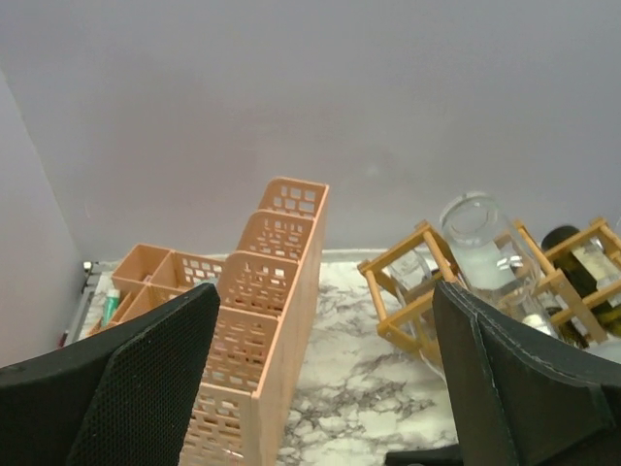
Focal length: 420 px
lens-to-spot at (x=387, y=104) distance ... 69.8 centimeters
the spot at (x=522, y=357) z-depth ... 7.9 centimeters
camera-to-spot at (x=20, y=309) distance ... 61.8 centimeters
depth to the spot at (x=428, y=403) ... 63.2 centimeters
the spot at (x=163, y=340) distance from viewpoint ... 10.7 centimeters
